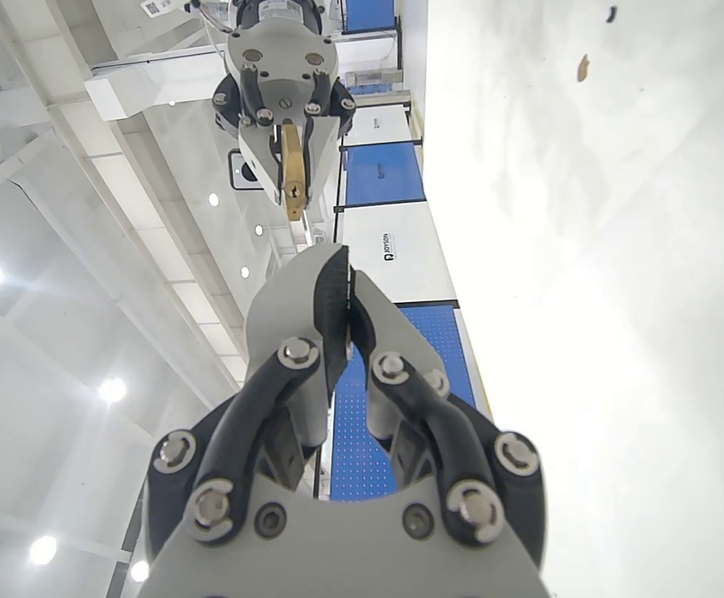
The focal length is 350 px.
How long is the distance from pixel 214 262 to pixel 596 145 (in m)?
5.253

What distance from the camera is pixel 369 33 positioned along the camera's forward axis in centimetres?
456.6

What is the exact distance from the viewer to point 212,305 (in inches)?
187.81

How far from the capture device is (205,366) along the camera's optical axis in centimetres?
518.5

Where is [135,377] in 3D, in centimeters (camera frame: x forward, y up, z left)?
(398.5, -90.7, 261.8)

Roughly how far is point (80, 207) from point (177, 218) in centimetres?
106.3

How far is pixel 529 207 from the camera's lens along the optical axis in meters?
0.276

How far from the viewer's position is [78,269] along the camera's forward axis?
3.285 meters

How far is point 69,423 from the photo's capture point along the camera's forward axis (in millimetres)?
3239

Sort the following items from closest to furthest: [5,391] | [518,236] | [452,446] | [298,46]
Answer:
[452,446] < [298,46] < [518,236] < [5,391]

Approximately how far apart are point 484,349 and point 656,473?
276 mm

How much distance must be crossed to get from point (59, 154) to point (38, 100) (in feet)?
1.577

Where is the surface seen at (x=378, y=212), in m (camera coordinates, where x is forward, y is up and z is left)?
(3.663, 0.908, -0.176)

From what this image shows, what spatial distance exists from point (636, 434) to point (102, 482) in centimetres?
482.9

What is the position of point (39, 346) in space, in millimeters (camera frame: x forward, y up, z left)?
(2947, -431, 2873)

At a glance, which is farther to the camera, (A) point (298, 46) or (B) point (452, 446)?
(A) point (298, 46)

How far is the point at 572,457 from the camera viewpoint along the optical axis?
9.22 inches

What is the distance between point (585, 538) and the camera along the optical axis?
0.220 m

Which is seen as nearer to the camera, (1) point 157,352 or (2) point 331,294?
(2) point 331,294

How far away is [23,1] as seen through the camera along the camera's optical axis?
90.96 inches

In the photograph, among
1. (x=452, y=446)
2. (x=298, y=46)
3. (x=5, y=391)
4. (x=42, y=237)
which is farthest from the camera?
(x=42, y=237)

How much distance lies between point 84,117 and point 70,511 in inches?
148.95
